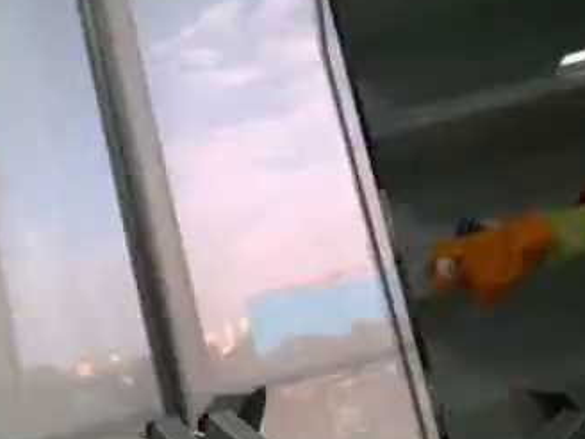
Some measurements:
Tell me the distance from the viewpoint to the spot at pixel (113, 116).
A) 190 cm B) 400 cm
A)
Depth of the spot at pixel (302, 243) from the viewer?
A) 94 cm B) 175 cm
B)
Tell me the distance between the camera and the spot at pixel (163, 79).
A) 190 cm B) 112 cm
A)
